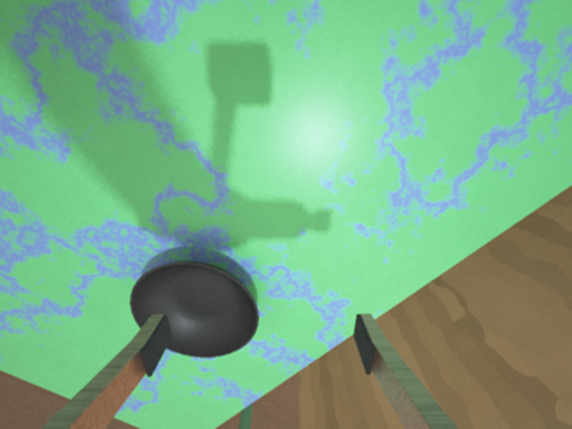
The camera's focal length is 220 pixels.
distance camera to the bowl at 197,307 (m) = 0.289
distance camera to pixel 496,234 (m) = 0.247
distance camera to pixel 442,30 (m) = 0.177
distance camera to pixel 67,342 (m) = 0.324
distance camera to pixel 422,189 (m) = 0.228
